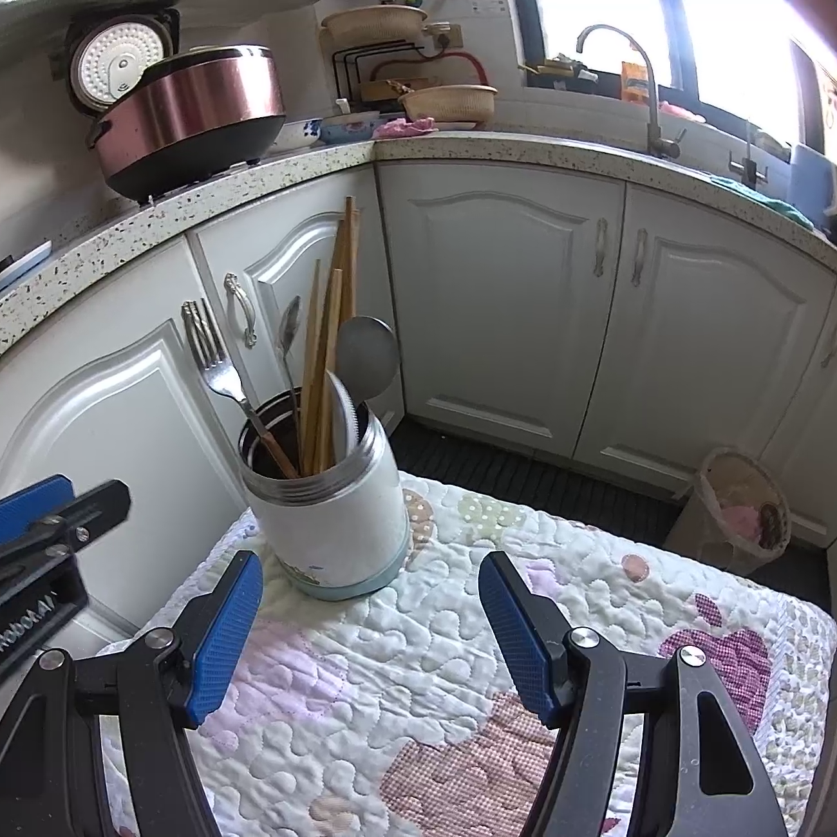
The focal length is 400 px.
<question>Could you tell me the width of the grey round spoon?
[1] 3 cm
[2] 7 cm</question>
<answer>1</answer>
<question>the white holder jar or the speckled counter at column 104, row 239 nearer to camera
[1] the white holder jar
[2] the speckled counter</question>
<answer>1</answer>
